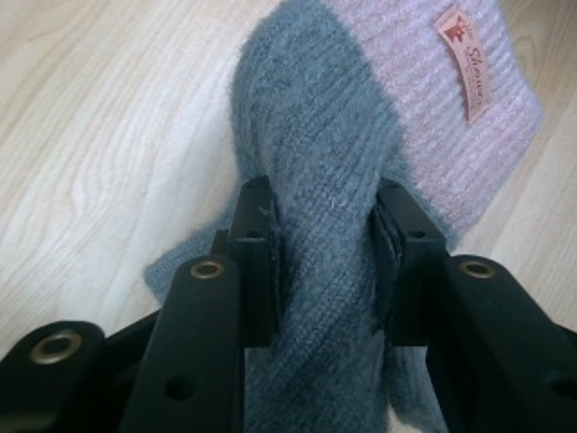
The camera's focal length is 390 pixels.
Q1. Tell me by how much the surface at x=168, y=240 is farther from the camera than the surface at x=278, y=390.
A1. Close to 4.1 inches.

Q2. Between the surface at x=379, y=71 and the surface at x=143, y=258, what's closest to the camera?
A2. The nearer one is the surface at x=379, y=71.

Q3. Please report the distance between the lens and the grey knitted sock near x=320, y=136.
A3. Around 3.7 inches.

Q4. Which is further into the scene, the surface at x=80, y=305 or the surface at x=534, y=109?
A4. The surface at x=80, y=305 is further away.

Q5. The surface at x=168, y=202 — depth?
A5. About 7.9 inches from the camera.

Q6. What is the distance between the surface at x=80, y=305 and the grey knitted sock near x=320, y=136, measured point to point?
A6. They're about 6.3 inches apart.

